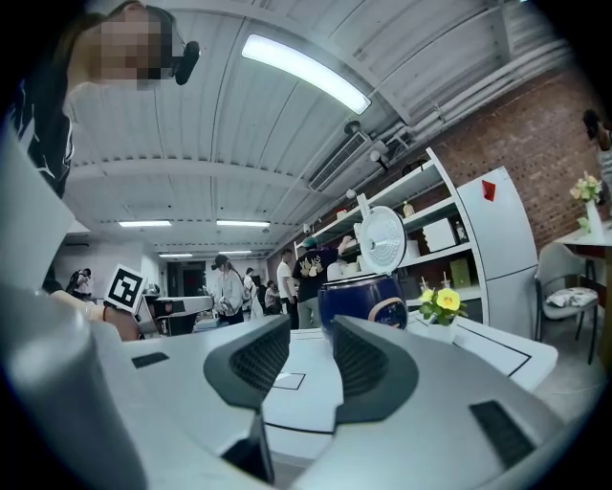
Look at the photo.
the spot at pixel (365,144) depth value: 1.6m
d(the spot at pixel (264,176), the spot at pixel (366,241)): 2.1m
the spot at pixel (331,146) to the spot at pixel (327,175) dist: 0.5m
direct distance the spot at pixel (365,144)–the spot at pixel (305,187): 1.3m
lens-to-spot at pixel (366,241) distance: 0.6m
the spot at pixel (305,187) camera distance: 2.6m
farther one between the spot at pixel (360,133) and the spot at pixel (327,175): The spot at pixel (327,175)
